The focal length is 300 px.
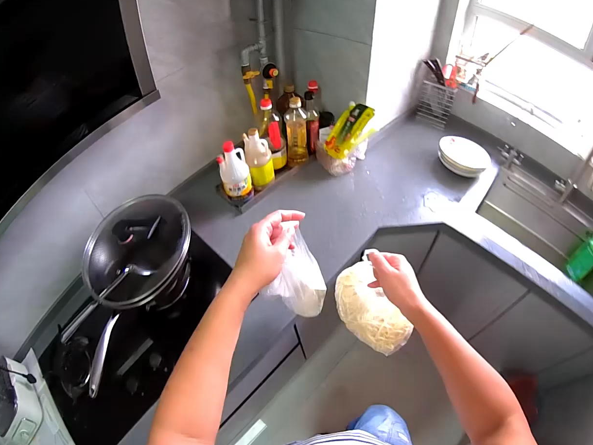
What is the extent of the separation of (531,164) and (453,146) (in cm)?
37.0

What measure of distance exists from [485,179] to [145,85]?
3.860 feet

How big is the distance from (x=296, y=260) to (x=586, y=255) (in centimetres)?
118.8

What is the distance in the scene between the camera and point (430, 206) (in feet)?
2.972

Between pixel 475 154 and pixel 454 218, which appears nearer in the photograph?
pixel 454 218

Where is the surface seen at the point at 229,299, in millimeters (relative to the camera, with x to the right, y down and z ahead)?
(-86, 93, 360)

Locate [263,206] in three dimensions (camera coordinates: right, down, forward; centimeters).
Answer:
(-10.4, -5.0, 94.4)

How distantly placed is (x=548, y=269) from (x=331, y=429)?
144.8 cm

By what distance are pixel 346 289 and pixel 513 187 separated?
99.4 cm

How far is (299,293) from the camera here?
579 mm

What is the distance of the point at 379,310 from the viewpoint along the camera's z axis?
20.77 inches

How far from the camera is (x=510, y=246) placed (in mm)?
784

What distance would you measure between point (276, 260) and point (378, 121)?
38.45 inches

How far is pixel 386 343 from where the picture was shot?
51.3cm

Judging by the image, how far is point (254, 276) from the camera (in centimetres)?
38.0

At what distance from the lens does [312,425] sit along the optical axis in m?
1.385

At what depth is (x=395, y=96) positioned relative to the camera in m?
1.141

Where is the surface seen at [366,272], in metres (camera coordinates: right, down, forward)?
(0.138, 0.098, 0.575)

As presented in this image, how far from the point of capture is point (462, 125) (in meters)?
1.123
